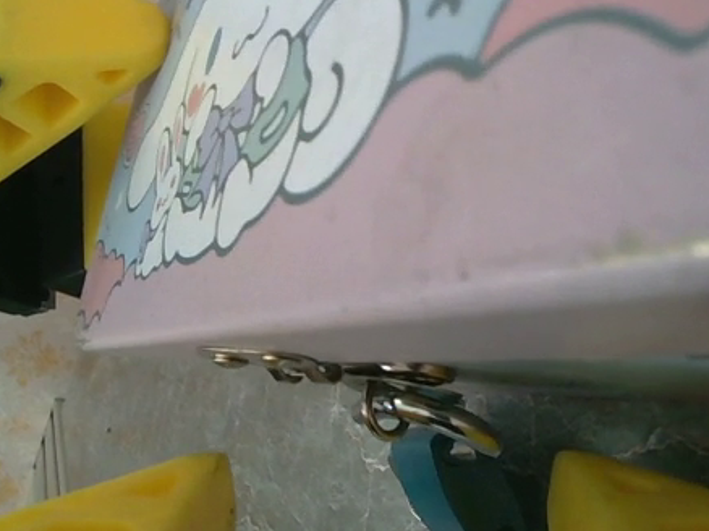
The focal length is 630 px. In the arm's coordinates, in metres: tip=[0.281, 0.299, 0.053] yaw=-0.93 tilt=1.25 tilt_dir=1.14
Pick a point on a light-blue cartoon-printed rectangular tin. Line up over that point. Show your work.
Light-blue cartoon-printed rectangular tin: at (525, 120)
Going straight down, the gripper lands at: (528, 498)
Error right in the picture ~ 0.063 m
Error up in the picture ~ 0.007 m
Picture right, in the arm's axes = (cos(yaw), sin(yaw)) = (cos(-0.93), sin(-0.93)) = (0.598, -0.802)
Picture up, in the arm's axes = (-sin(yaw), cos(yaw)) = (0.802, 0.598)
Move = error right * picture right + error up * picture up = 0.063 * (0.598, -0.802) + 0.007 * (0.802, 0.598) = (0.043, -0.046) m
New position = tip + move = (0.281, 0.299) + (0.043, -0.046) = (0.324, 0.253) m
Length of the move = sqrt(0.043**2 + (-0.046)**2) = 0.063 m
Lined up to begin with (within 0.02 m)? 0.063 >= 0.02, so no
